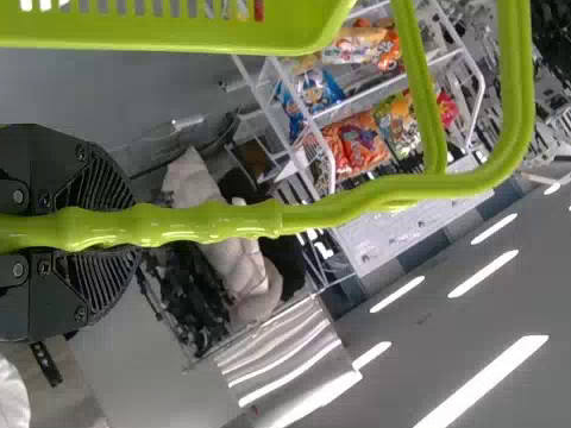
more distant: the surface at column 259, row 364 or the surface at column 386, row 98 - the surface at column 259, row 364
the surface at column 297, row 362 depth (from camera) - 389 cm
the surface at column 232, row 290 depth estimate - 353 cm
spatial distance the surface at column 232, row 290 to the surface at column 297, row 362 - 91 cm
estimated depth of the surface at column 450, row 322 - 517 cm
